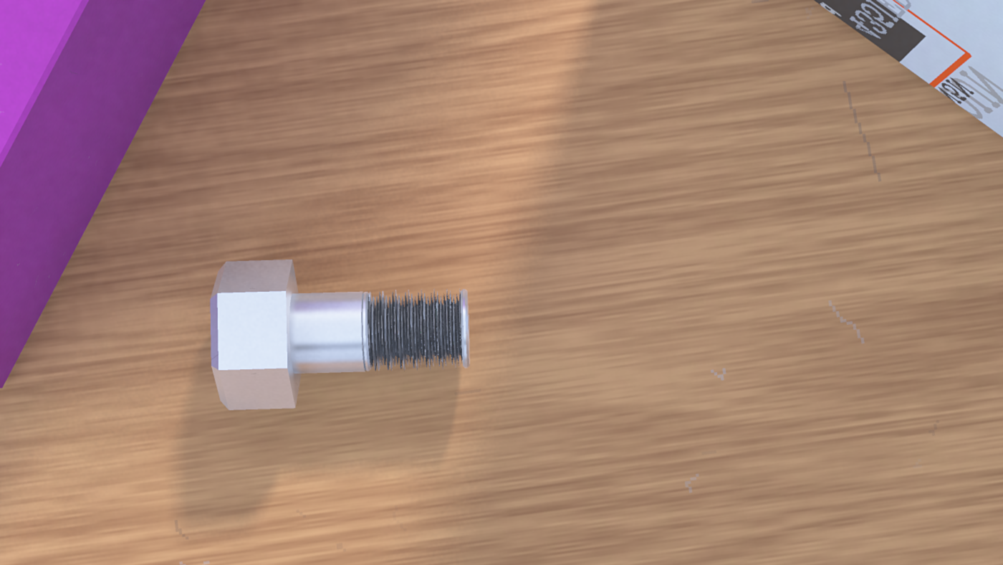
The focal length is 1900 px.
<question>From where this photo was taken, how far away is the bolt at (317, 333)?</question>
<answer>361 millimetres</answer>
<question>Tell me how far into the scene the point at (145, 49) sits, measured from the camera.</question>
<answer>361 millimetres</answer>
<question>Depth to the point at (738, 348), please.</question>
<answer>380 millimetres</answer>
<question>How far is the bolt at (317, 333) from the point at (956, 105)?</question>
<answer>137 millimetres</answer>
